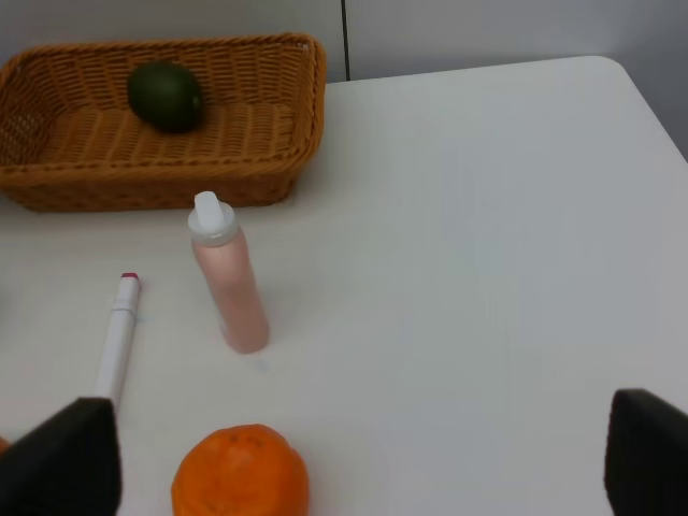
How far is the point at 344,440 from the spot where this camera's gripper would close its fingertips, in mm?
294

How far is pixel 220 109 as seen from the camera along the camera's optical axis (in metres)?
0.651

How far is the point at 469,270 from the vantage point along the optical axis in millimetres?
488

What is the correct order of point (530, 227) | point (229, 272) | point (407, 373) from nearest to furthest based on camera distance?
point (229, 272)
point (407, 373)
point (530, 227)

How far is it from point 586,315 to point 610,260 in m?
0.058

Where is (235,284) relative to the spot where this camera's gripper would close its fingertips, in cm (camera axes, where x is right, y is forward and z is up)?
(-6.7, 26.3, 1.8)

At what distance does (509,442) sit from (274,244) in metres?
0.234

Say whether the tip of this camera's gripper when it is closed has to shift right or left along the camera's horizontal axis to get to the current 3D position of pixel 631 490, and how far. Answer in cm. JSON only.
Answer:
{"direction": "right", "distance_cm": 4.4}

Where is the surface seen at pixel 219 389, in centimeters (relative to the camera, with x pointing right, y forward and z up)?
(-8.1, 43.3, -8.5)

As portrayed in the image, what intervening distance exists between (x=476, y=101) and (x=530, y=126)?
0.203ft

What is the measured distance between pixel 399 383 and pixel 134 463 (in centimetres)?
17.3

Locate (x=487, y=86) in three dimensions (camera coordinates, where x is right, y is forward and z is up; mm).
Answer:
(146, 652, 176)

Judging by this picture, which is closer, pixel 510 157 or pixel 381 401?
pixel 381 401

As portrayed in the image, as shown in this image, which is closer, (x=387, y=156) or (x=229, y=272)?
(x=229, y=272)

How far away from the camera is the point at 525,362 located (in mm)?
431

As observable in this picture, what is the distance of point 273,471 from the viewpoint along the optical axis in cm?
33.8

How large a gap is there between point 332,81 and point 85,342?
40.3 cm

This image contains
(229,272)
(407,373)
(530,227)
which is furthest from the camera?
(530,227)

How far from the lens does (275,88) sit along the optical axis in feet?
2.126

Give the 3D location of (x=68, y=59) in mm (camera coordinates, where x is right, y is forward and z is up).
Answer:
(-264, 631, 195)

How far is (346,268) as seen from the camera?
498 millimetres

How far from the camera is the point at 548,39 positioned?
0.690 metres

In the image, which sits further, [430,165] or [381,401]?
[430,165]

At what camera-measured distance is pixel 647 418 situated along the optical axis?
10.4 cm

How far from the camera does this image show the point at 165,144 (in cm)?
61.8

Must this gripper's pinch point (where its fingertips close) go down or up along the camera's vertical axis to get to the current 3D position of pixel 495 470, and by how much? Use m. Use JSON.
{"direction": "down", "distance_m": 0.092}

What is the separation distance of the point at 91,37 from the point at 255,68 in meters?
0.183
